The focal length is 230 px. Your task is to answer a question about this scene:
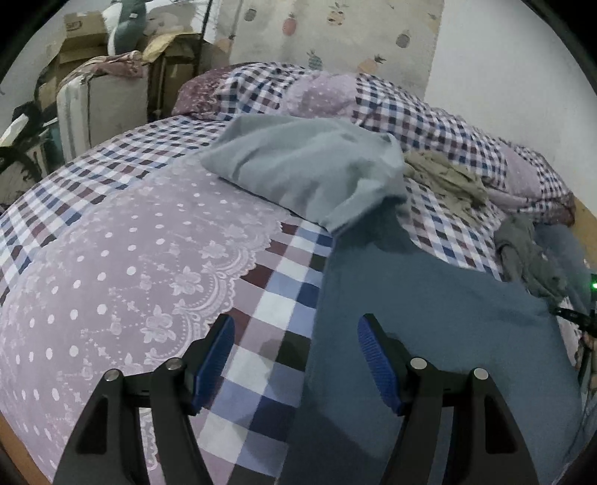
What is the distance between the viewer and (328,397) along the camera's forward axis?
0.124m

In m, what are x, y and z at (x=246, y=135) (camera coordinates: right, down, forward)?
(-0.066, -0.171, 0.283)

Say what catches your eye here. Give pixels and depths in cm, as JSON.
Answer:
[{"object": "grey garment", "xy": [310, 172], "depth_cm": 25.1}, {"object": "pillows", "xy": [392, 108], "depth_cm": 56.1}, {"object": "bed", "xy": [131, 261], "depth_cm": 16.0}]

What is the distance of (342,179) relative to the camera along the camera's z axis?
0.788ft

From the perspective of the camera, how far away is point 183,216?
0.234m

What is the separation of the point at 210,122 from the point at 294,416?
737 millimetres

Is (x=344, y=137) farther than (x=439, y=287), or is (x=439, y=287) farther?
(x=344, y=137)

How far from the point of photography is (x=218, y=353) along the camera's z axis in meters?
0.086

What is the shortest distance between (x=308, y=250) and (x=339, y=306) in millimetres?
78

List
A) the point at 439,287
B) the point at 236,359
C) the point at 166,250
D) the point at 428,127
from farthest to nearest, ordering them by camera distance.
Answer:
1. the point at 428,127
2. the point at 439,287
3. the point at 166,250
4. the point at 236,359

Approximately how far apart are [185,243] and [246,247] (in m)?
0.057

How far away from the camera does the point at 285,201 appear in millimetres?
286

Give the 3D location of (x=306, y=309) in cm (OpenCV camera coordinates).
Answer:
(0.9, 3.7, 16.7)

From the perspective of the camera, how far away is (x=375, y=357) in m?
0.088

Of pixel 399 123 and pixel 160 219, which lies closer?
pixel 160 219

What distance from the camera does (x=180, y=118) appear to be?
0.571m

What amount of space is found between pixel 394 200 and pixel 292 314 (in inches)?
6.98

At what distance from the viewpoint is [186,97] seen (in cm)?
58.3
